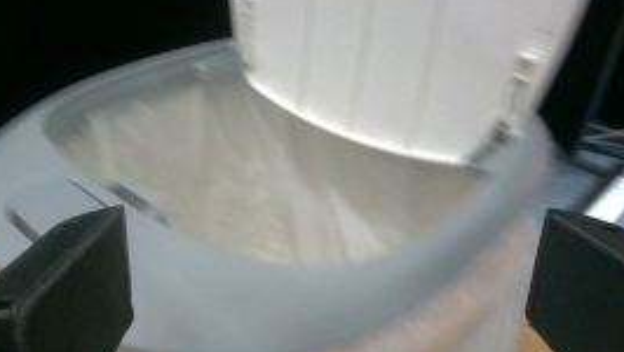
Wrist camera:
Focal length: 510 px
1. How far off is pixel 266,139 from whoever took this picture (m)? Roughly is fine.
0.31 meters
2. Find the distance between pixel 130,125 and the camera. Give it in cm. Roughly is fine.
25 centimeters
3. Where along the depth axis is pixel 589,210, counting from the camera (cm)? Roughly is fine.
165 centimeters
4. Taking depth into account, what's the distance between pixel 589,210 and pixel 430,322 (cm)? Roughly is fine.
172 centimeters
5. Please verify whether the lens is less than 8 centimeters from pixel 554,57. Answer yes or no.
No
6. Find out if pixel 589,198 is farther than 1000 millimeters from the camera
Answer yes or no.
Yes
